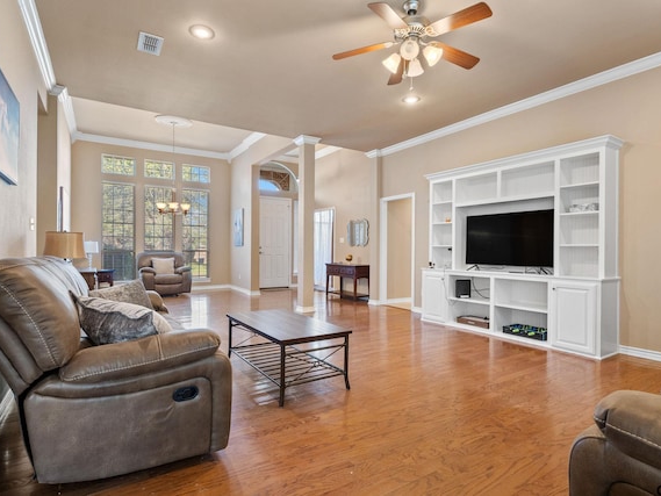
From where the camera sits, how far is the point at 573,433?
7.35 ft

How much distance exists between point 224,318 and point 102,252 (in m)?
4.41

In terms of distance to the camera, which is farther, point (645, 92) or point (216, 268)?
point (216, 268)

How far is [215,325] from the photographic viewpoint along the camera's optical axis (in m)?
5.24

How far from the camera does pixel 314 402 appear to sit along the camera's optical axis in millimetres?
2759

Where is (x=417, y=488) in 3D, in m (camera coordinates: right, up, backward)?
(0.40, -1.11, -1.75)

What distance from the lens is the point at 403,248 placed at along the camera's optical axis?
751 centimetres

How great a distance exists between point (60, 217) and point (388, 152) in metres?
5.45

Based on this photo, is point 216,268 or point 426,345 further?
point 216,268

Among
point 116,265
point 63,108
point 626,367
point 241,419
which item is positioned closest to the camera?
point 241,419

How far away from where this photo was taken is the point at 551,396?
2.82m

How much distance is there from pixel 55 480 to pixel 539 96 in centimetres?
558

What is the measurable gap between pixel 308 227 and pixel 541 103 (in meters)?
3.85

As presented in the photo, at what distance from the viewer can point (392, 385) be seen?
308 cm

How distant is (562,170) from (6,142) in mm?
5029

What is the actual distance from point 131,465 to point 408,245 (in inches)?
250

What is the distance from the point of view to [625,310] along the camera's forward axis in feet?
12.9

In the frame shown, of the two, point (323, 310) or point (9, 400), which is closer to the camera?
point (9, 400)

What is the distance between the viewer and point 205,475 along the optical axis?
73.3 inches

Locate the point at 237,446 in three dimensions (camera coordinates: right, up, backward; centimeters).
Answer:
(-51, -110, -214)

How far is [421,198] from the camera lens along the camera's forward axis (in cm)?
650

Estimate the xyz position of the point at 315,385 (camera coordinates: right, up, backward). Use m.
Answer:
(-0.12, -1.11, -3.11)

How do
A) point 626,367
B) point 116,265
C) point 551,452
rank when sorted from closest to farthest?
point 551,452 → point 626,367 → point 116,265
